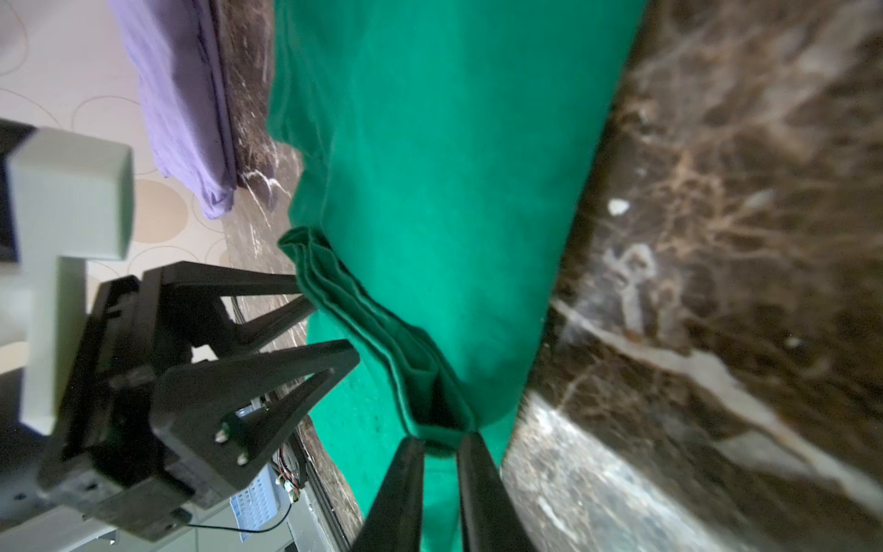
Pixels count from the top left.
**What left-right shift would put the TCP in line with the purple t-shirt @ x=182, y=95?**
Estimate: 0.246 meters to the left.

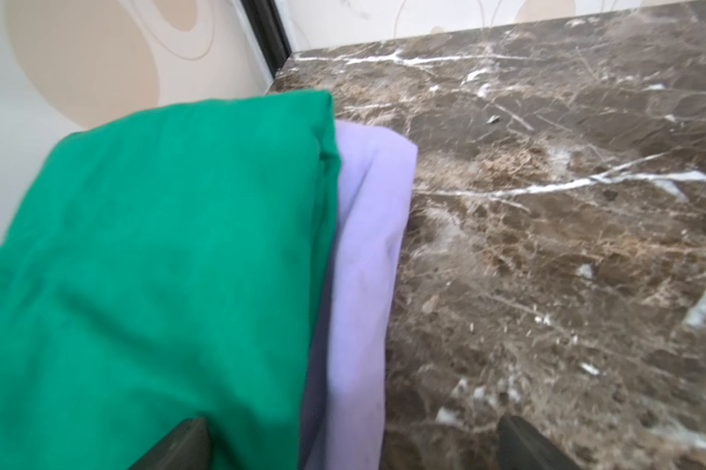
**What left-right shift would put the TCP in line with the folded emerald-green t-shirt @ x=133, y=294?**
Estimate: 0.085 meters to the left.

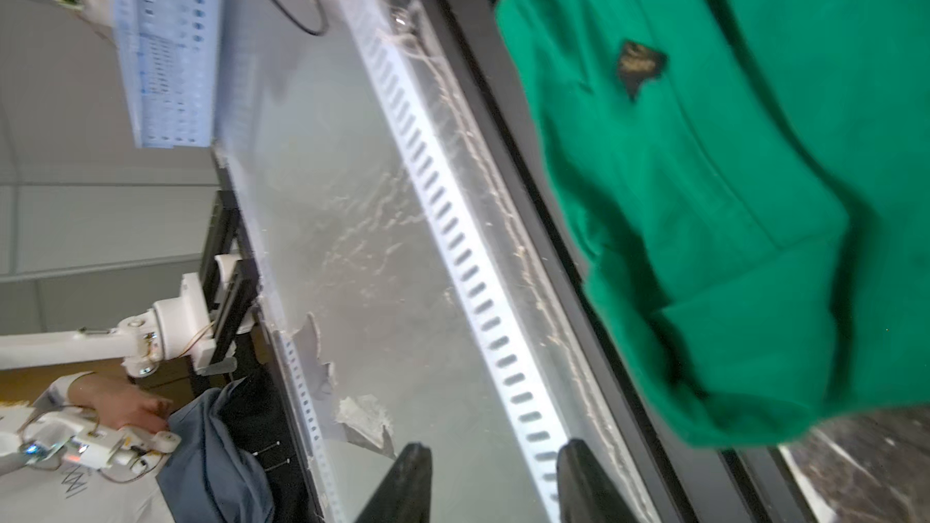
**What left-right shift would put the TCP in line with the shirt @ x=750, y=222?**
Estimate: 0.072 meters to the right.

